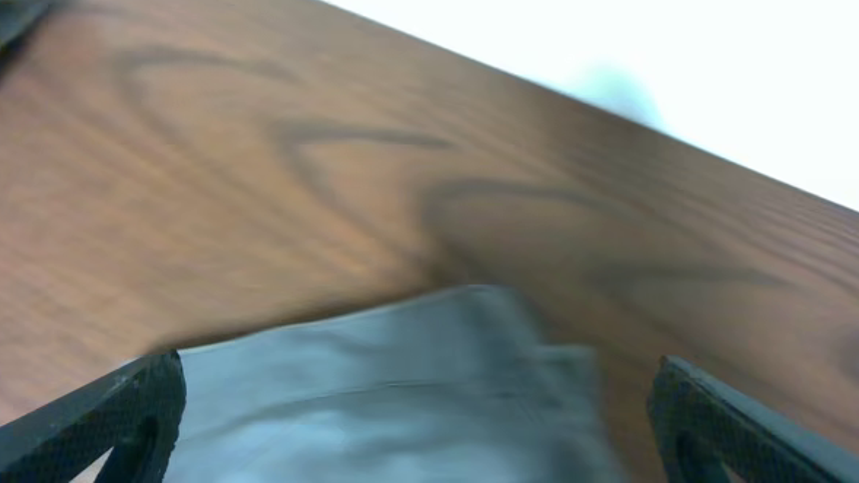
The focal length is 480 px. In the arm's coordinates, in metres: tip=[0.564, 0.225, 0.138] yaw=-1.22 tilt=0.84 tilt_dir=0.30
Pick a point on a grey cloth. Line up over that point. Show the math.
Grey cloth: pixel (416, 390)
Going straight down, the gripper lands at: (402, 407)
Error right in the picture ~ 0.006 m
Error up in the picture ~ 0.006 m
Picture right, in the arm's axes = (cos(yaw), sin(yaw)) = (cos(-1.22), sin(-1.22)) = (0.344, -0.939)
Picture up, in the arm's axes = (-sin(yaw), cos(yaw)) = (0.939, 0.344)
Move = error right * picture right + error up * picture up = 0.006 * (0.344, -0.939) + 0.006 * (0.939, 0.344) = (0.008, -0.004) m
Goal = tip + move = (0.564, 0.225) + (0.008, -0.004) = (0.572, 0.221) m
Distance to move = sqrt(0.008**2 + (-0.004)**2) = 0.009 m
Lined up before the move (within 0.02 m)? 0.009 < 0.02, so yes
